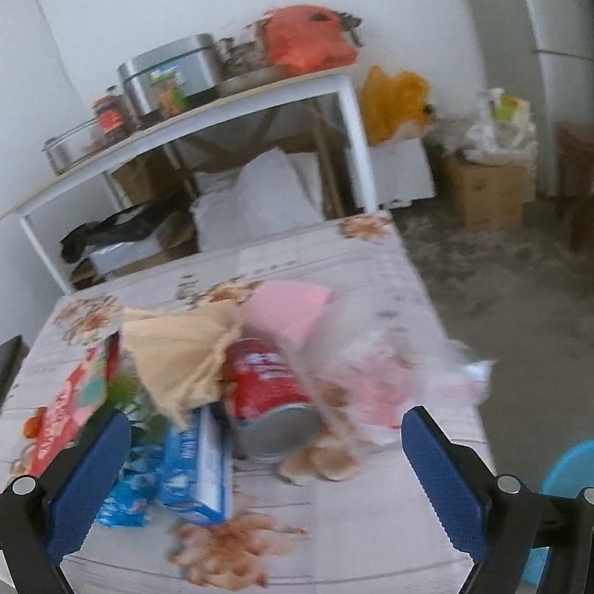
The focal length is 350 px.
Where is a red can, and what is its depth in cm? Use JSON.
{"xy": [275, 417], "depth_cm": 25.7}
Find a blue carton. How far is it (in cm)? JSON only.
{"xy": [197, 468], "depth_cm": 23.4}
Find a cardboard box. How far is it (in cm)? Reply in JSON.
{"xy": [487, 197], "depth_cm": 106.3}
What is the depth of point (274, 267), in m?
0.500
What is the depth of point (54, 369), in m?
0.491
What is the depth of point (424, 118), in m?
1.307
